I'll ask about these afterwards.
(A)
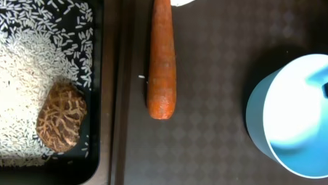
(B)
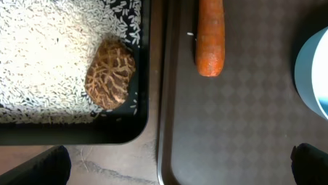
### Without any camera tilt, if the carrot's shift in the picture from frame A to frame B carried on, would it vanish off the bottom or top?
top

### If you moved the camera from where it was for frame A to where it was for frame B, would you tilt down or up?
down

